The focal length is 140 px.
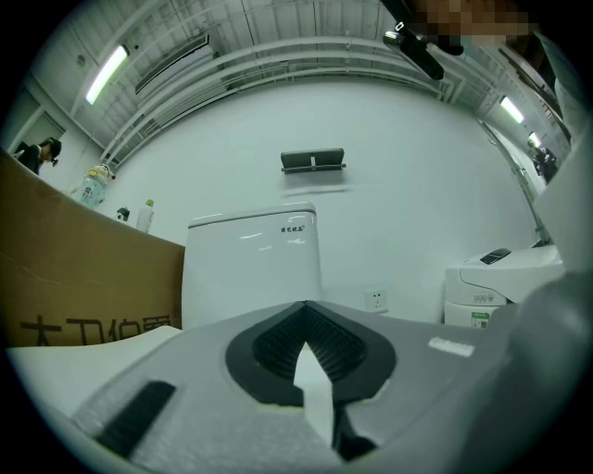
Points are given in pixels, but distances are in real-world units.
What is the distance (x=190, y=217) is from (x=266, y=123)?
798 mm

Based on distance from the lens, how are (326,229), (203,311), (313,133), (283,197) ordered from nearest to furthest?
(203,311) < (326,229) < (283,197) < (313,133)

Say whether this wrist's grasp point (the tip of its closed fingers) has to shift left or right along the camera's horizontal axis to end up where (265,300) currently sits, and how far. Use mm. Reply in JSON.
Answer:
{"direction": "left", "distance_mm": 77}

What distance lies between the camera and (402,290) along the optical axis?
0.443 meters

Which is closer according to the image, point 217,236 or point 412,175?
point 217,236

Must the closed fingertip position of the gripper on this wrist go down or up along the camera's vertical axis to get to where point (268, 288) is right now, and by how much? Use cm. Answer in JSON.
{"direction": "down", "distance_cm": 5.3}

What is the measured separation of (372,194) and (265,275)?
56.1 cm

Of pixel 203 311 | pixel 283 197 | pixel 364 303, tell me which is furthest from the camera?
pixel 283 197

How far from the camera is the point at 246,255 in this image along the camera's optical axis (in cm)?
28.4

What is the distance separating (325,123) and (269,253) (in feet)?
3.006

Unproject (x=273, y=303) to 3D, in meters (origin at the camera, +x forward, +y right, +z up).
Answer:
(0.248, -0.052, -0.133)

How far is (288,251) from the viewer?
27.6 centimetres

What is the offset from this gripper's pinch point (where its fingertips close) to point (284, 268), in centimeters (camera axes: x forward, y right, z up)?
(15.7, -3.9, -1.4)

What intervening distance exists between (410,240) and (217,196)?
94.0 centimetres

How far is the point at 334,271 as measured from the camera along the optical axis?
1.632 feet

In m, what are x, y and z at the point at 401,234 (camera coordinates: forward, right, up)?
(0.510, 0.419, -0.004)

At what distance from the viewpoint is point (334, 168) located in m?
0.640

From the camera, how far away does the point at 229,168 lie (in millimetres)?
716

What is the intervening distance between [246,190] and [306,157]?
0.325 metres

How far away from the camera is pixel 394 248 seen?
49.7 cm

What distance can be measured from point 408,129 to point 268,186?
1059mm

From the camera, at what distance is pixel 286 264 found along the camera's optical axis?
26.9 centimetres

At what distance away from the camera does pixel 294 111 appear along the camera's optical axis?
2.759 feet

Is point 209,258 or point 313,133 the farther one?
point 313,133

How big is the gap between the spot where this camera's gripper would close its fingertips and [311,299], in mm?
149

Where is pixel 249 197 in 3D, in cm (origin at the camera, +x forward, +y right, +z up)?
(63.6, -24.5, 17.4)

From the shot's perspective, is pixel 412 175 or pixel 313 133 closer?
pixel 412 175
